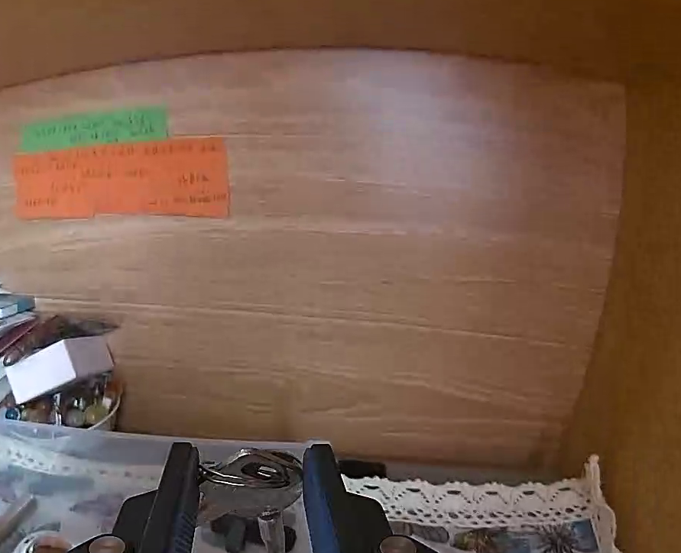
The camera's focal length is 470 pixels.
Query: What's the depth of point x=443, y=8 in this frame?
Result: I'd say 20.4 centimeters.
Query: What's the depth of point x=3, y=196 in this frame?
Result: I'd say 35.5 centimeters.
Query: What's the depth of point x=472, y=178 in this frame?
Result: I'd say 34.1 centimeters.
Query: What's the depth of point x=244, y=2 in this frame?
Result: I'd say 19.7 centimeters.
